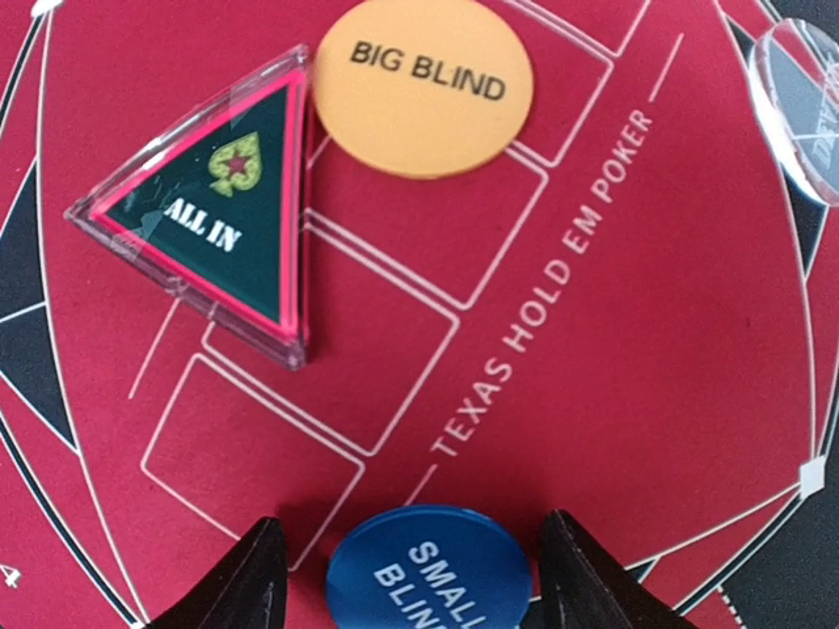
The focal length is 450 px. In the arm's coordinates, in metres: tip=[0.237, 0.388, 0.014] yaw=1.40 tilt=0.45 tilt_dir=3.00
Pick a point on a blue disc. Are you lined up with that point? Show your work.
Blue disc: pixel (426, 566)
Where the gripper would land: (413, 540)
Error right in the picture: about 0.003 m
Error up in the picture: about -0.005 m
Picture right, in the arm's axes = (cos(yaw), sin(yaw)) = (cos(1.40), sin(1.40)) = (0.170, 0.985)
Picture up, in the arm's axes = (-sin(yaw), cos(yaw)) = (-0.985, 0.170)
Move = error right * picture right + error up * picture up = 0.003 * (0.170, 0.985) + (-0.005) * (-0.985, 0.170) = (0.005, 0.002) m
Goal = tip + move = (0.237, 0.388) + (0.005, 0.002) = (0.242, 0.390) m
Distance to move = sqrt(0.005^2 + 0.002^2) = 0.005 m
Lined up (within 0.02 m)? 0.005 < 0.02, so yes
